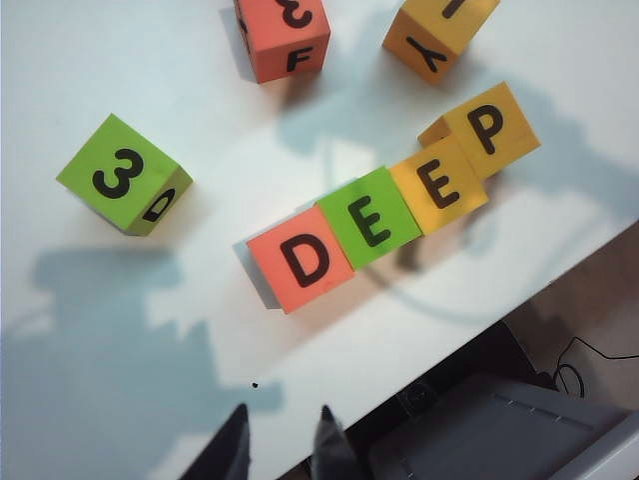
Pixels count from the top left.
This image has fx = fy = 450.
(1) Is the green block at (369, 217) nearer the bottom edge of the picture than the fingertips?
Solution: No.
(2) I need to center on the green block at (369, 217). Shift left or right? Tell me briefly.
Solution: The green block at (369, 217)? right.
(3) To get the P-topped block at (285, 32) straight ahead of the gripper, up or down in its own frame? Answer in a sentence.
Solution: It's up.
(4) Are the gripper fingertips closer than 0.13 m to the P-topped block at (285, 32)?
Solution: no
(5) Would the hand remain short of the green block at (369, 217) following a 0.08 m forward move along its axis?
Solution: yes
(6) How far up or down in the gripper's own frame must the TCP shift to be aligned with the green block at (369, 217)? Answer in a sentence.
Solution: Move the gripper 0.046 m down.
